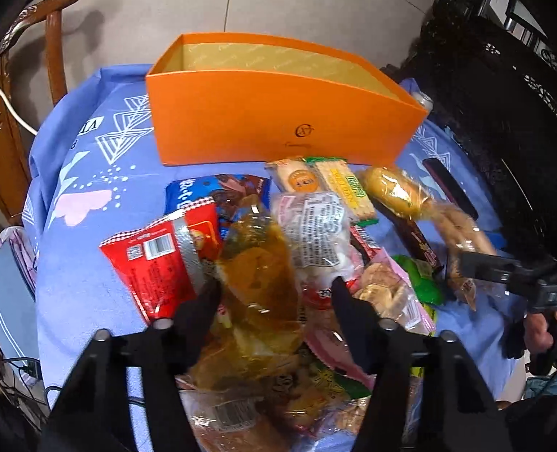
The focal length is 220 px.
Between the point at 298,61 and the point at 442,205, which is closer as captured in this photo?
the point at 442,205

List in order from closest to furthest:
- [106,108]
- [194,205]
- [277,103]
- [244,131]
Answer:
[194,205]
[277,103]
[244,131]
[106,108]

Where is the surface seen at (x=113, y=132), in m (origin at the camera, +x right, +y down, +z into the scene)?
(-0.252, -0.144, 0.248)

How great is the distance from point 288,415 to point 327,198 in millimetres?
160

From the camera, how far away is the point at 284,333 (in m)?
0.092

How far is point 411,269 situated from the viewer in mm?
187

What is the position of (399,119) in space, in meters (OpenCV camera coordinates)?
(0.155, -0.136, 0.231)

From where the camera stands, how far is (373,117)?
225 mm

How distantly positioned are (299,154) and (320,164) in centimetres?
2.8

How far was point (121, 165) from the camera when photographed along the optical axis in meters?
0.221

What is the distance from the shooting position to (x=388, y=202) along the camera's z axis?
0.767 ft

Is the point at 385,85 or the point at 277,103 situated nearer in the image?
the point at 277,103

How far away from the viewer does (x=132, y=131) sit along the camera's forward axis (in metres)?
0.255

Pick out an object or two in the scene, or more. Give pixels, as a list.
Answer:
- carved wooden chair [0,136]

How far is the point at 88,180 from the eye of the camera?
0.655 ft

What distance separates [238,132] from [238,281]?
0.166 m

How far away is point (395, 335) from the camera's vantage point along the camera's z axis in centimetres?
6.8

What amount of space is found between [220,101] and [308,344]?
8.24 inches
